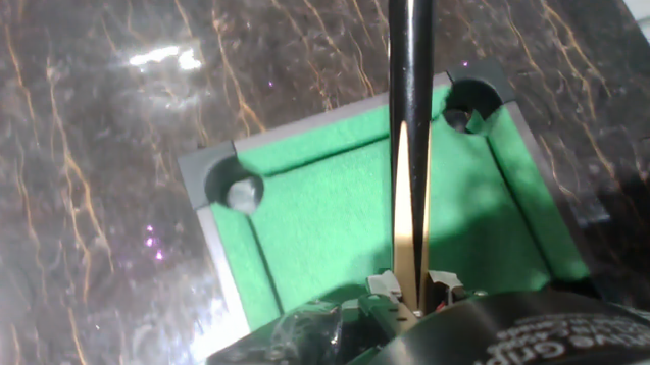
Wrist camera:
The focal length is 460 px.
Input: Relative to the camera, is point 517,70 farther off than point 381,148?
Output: yes
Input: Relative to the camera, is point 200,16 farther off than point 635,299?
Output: yes
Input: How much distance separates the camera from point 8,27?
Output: 16.2 inches
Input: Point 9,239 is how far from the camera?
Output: 14.2 inches
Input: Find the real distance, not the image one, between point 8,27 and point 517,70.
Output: 17.9 inches
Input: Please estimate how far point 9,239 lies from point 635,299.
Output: 19.3 inches
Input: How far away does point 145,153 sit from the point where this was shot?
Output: 15.1 inches
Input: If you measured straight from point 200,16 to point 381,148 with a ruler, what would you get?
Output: 8.5 inches
